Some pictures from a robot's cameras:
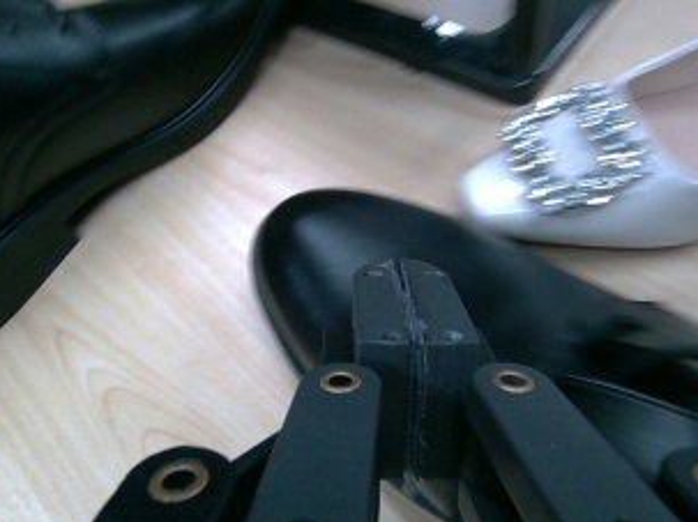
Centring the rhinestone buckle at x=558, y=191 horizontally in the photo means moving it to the left.
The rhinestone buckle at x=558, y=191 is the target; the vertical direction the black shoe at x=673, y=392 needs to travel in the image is up.
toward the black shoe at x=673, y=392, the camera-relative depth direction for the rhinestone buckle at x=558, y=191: closer
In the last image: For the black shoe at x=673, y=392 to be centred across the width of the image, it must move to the left.
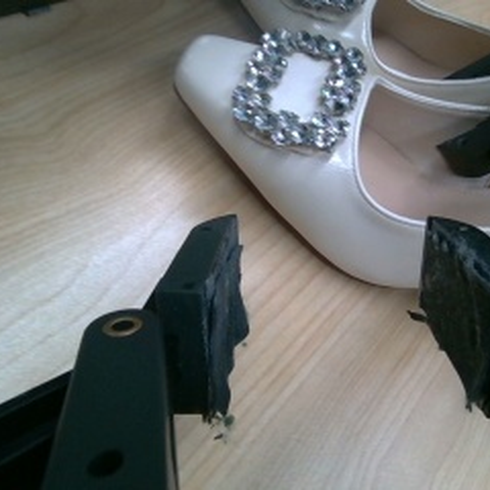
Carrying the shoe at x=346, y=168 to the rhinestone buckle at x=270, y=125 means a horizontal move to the left in the frame.
